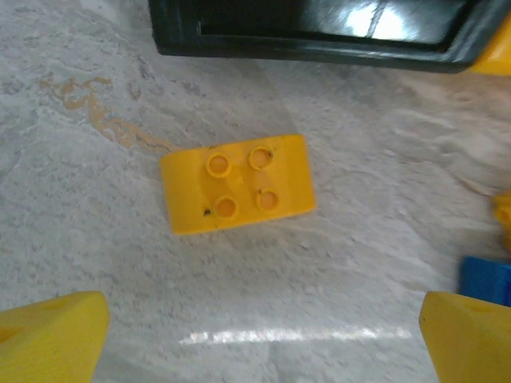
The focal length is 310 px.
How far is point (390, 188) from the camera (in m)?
0.148
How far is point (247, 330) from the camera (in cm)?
13.9
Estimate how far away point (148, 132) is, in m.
0.133
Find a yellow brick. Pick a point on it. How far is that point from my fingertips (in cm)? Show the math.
Where the fingertips would meet: pixel (263, 309), depth ≈ 9.3 cm
Yellow brick: pixel (237, 183), depth ≈ 11.9 cm
Forward = object depth − fingertip depth = 11.9 − 9.3 = 2.6 cm
Right of the fingertips ≈ -1.0 cm
Down from the fingertips ≈ -3.8 cm
Distance = √(forward² + right² + down²) = √(2.6² + (-1.0)² + (-3.8)²) = 4.7 cm
